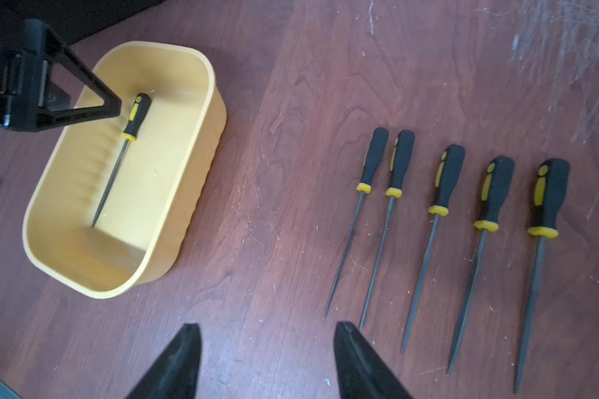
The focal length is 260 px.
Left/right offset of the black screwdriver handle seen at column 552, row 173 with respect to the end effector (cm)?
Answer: Maybe 23.0 cm right.
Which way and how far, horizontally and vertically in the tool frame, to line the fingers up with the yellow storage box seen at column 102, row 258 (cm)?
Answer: Shift 19.6 cm left and 10.8 cm down.
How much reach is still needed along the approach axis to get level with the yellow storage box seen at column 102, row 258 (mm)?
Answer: Approx. 171 mm.
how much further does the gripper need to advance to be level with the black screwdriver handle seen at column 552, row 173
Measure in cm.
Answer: Something like 13.2 cm.
